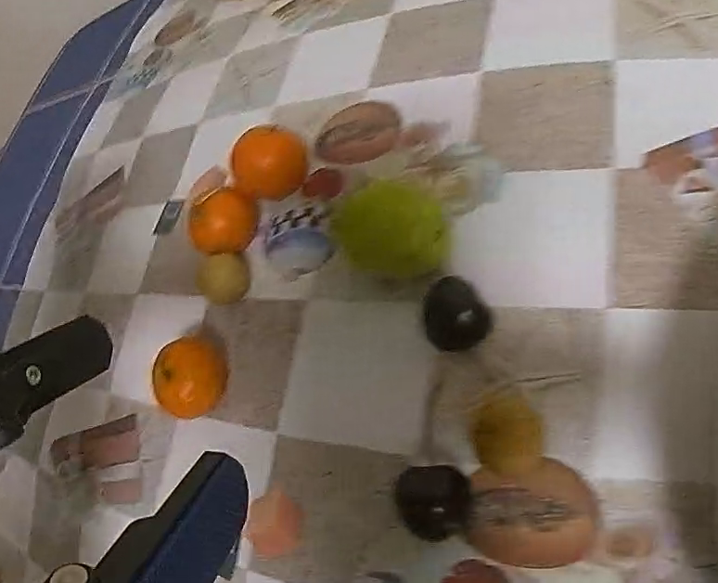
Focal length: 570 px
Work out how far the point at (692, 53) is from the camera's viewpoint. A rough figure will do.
21cm
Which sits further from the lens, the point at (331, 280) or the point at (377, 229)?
The point at (331, 280)
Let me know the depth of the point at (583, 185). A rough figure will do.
22cm
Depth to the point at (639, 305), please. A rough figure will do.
19cm
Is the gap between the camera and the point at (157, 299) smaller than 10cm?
No
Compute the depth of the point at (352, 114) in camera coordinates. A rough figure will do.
30cm
